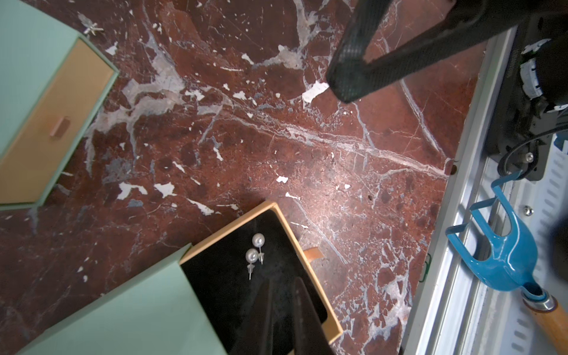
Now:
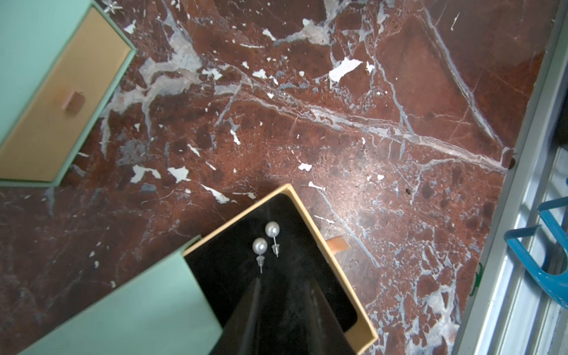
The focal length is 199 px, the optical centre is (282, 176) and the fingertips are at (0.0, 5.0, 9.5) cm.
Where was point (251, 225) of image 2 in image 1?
[239, 236]
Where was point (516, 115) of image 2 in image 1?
[456, 131]
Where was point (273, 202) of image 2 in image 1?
[260, 217]
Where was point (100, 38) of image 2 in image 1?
[85, 65]
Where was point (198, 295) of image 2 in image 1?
[192, 297]
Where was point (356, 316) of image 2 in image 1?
[326, 311]
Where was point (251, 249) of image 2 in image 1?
[242, 258]
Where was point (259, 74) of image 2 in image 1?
[239, 96]
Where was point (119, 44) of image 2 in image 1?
[103, 68]
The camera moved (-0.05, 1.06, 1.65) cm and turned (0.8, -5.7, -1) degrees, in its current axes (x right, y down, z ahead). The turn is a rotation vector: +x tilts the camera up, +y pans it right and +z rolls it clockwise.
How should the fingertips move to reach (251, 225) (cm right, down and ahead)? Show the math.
Match in image 1: (239, 236)
Lens distortion: small, but non-square pixels can throw off triangulation
Depth ≈ 10.8 cm
Right of the camera ≈ -1.7 cm
Down from the camera ≈ 2.5 cm
Offset = (right, down, depth) − fingertips = (-1.7, 2.5, 10.8) − (0.0, 5.0, 9.5) = (-1.7, -2.5, 1.3) cm
Between the fingers? no
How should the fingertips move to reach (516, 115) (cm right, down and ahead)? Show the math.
Match in image 1: (456, 131)
Lens distortion: small
Corrected for the turn = (456, 131) rotated by (-0.8, 5.7, 1) degrees = (495, 133)
Shift in x = 495 − 516 = -21 px
Pixels from centre = 495 − 282 = 213 px
Depth = (focal length × move right − pixels from centre × move ahead) ÷ shift = (199 × (-0.05) − 213 × 1.65) ÷ (-21) = (-9.95 − 351.45) ÷ (-21) = -361.4 ÷ (-21) = 17.2 cm
Right of the camera ≈ 20.3 cm
Down from the camera ≈ -5.0 cm
Offset = (right, down, depth) − fingertips = (20.3, -5.0, 17.2) − (0.0, 5.0, 9.5) = (20.3, -10.0, 7.7) cm
Between the fingers? no
